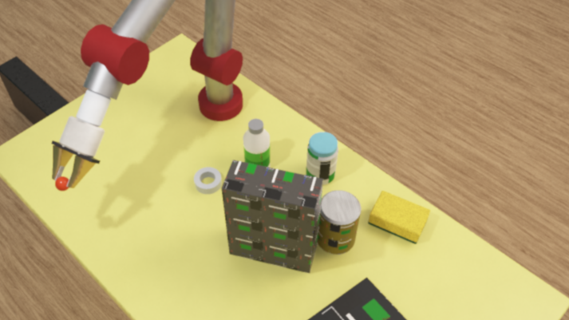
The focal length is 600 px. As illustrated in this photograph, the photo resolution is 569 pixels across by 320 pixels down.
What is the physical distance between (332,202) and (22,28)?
6.818ft

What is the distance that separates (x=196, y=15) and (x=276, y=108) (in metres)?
1.45

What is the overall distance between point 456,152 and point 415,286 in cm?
117.6

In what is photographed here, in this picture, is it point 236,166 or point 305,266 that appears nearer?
point 236,166

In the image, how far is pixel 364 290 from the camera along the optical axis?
1.07 meters

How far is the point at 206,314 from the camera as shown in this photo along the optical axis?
105.4cm

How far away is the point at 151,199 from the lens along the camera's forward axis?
1.20 metres

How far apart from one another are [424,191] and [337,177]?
90.8 cm

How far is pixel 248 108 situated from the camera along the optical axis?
136.4 centimetres

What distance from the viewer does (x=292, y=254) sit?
1069 mm

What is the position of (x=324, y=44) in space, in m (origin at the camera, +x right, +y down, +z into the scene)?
(0.168, -0.488, 2.544)

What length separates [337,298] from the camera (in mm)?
1064

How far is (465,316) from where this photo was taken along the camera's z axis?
1059mm

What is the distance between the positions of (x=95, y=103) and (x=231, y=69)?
1.153 ft

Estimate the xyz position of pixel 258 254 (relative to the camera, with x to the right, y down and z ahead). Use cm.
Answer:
(-4.7, 17.3, 110.0)

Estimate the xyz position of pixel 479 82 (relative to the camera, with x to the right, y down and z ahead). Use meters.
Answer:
(0.765, -0.305, 2.404)

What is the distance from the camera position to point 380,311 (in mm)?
1050

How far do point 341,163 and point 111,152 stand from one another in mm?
494

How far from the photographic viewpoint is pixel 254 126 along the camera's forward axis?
45.59 inches
